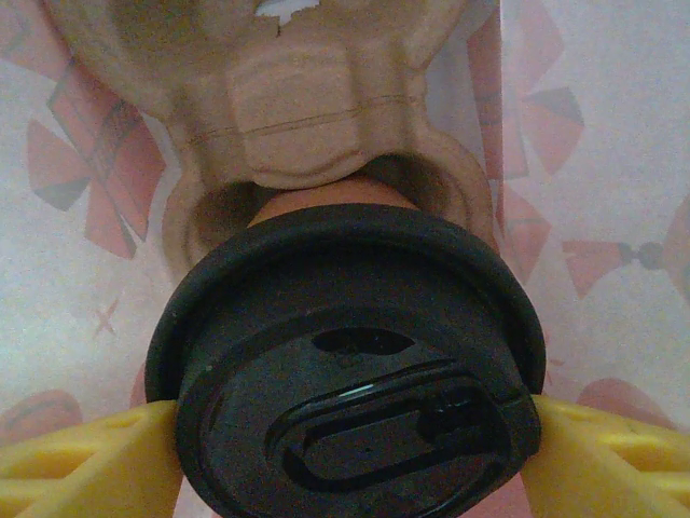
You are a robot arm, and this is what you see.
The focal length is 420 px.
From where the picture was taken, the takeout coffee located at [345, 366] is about 7.3 centimetres away.
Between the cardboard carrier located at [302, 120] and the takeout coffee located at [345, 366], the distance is 6.2 centimetres.
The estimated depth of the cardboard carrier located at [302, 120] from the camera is 10.4 centimetres.
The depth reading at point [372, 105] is 10.5 centimetres.
